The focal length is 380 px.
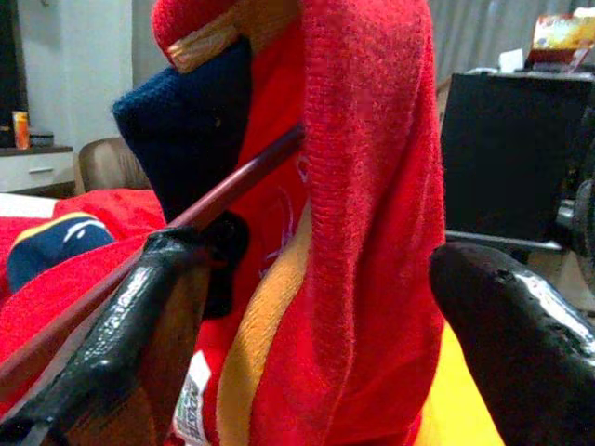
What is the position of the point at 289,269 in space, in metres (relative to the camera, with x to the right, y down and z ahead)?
(-0.002, 0.016, 0.112)

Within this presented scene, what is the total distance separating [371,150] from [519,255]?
950mm

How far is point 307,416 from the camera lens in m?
0.101

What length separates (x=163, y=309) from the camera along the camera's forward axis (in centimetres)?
6.7

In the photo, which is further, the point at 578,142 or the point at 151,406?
the point at 578,142

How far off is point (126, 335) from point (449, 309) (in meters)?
0.073

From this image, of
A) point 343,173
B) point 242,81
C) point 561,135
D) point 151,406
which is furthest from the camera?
point 561,135

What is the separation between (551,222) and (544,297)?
0.958 metres

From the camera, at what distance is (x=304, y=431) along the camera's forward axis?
103 millimetres

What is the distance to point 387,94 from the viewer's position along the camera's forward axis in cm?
9.4

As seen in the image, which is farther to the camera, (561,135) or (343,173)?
(561,135)

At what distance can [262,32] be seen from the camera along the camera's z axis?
112mm

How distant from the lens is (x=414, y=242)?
0.367 feet

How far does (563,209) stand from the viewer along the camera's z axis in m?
0.866

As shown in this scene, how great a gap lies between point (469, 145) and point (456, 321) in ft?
2.831

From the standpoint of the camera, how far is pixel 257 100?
0.128 metres

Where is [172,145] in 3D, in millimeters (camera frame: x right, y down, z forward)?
(-40, -24, 122)

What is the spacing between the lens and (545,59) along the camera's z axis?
840 millimetres

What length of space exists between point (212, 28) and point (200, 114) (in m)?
0.025

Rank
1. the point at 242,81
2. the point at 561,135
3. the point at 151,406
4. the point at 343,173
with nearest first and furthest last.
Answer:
1. the point at 151,406
2. the point at 343,173
3. the point at 242,81
4. the point at 561,135

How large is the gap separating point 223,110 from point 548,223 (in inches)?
37.57

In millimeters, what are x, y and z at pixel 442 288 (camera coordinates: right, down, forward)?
(37, 18, 96)
